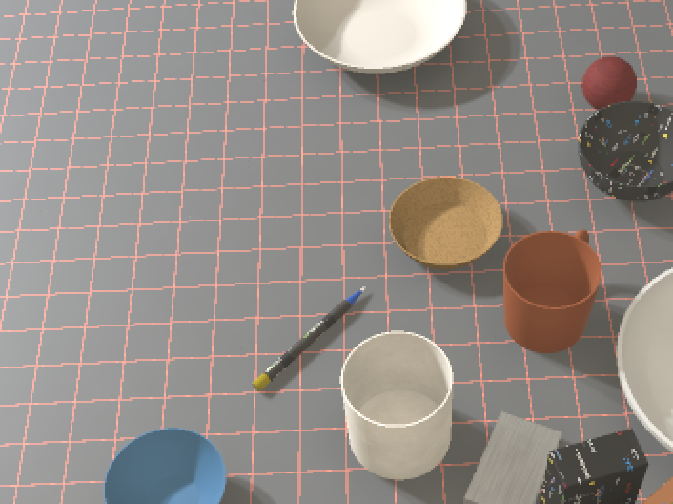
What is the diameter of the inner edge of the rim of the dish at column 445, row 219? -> 10.8 cm.
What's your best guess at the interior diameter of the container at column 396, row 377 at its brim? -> 8.8 cm.
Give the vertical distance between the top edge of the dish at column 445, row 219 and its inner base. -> 2.4 cm.
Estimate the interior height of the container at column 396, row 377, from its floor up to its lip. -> 9.2 cm.
